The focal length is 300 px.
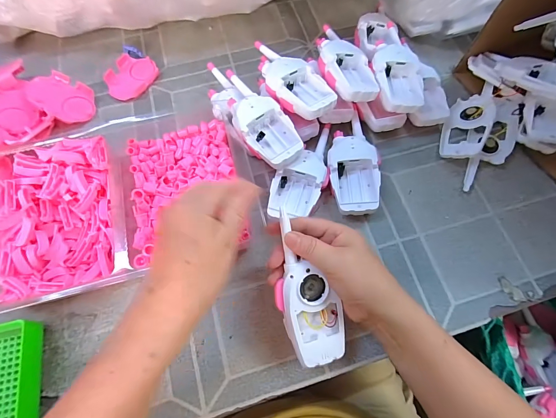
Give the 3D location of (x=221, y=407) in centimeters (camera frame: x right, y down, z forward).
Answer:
(-6.0, 21.1, 31.6)

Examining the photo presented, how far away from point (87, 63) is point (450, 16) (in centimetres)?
59.8

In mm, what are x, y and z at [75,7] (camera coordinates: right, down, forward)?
(-287, -285, 419)

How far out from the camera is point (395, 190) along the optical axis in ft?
1.35

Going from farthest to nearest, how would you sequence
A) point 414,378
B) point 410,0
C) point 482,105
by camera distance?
point 410,0 → point 482,105 → point 414,378

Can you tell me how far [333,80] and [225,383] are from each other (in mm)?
394

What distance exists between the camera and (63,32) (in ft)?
1.54

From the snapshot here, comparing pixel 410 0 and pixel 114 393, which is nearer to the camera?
pixel 114 393

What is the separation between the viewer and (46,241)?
35.0 cm

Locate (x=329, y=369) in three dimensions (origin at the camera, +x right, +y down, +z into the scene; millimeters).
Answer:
(57, 178, 329)

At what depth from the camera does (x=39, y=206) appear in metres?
0.36

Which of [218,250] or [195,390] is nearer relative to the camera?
[218,250]

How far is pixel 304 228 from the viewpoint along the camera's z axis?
0.31 metres

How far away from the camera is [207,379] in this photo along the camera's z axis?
0.33m

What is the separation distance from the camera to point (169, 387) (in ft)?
1.06

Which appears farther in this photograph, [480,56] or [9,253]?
[480,56]

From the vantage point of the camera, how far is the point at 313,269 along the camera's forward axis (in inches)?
11.73

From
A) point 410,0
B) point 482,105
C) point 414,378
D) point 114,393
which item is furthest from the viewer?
point 410,0

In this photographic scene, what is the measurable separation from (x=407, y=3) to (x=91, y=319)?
0.65 metres

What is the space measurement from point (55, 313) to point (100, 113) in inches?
11.39

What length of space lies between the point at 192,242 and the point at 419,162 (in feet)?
1.13

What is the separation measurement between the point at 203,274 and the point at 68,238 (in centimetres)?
24.0

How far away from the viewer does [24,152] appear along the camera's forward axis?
368 millimetres
